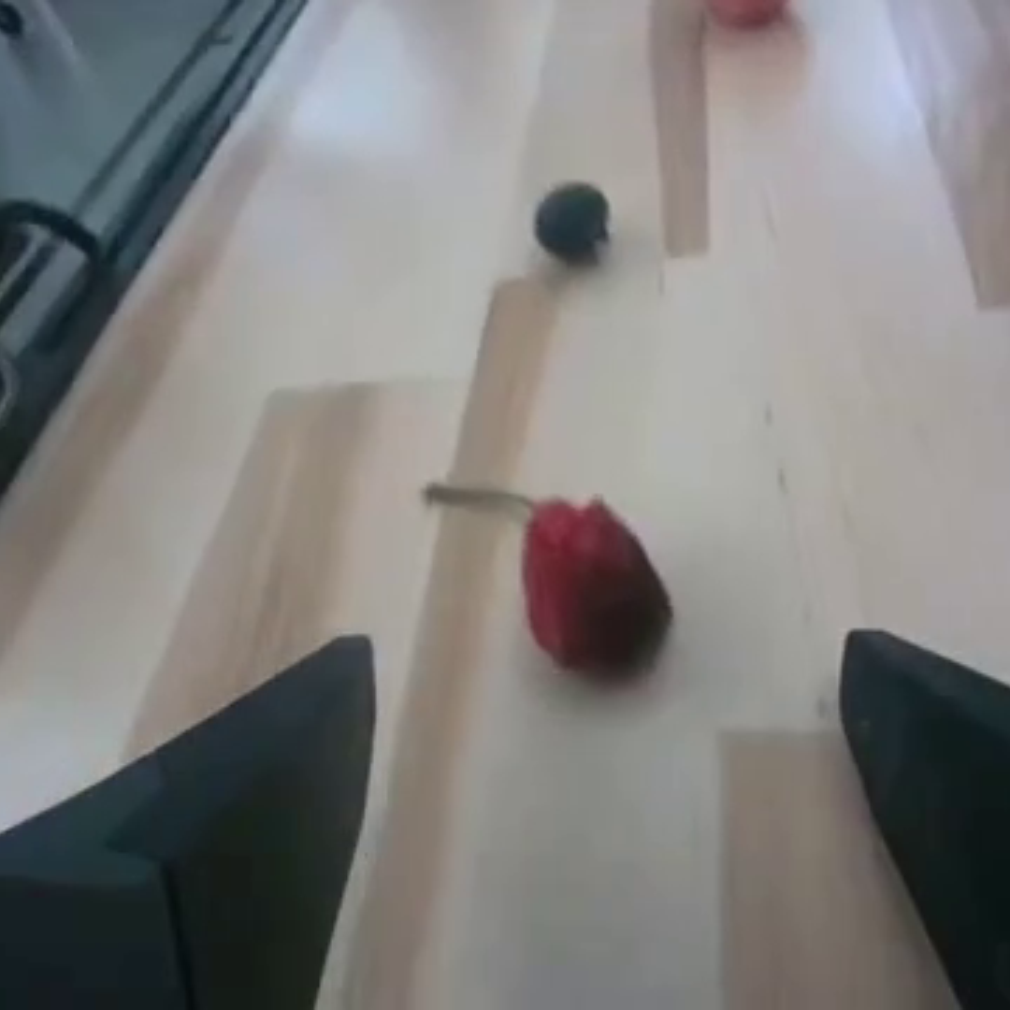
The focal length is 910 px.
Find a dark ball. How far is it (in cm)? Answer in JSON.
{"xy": [573, 209], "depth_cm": 17.6}
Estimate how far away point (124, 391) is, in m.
0.194
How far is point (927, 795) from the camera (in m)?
0.088
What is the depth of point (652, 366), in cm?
15.8
